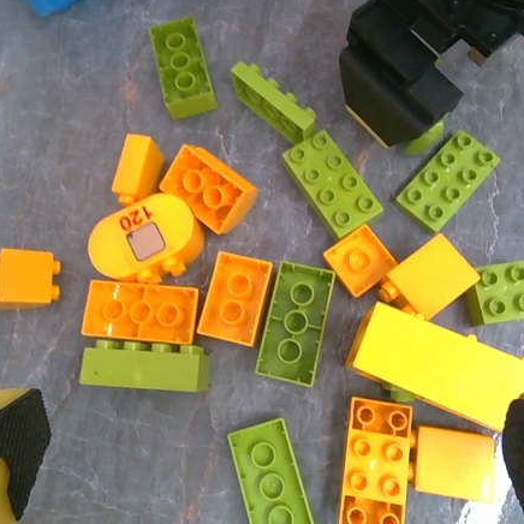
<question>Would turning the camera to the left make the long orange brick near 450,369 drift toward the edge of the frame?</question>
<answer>Yes.</answer>
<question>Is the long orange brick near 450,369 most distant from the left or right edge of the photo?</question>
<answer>Left.</answer>
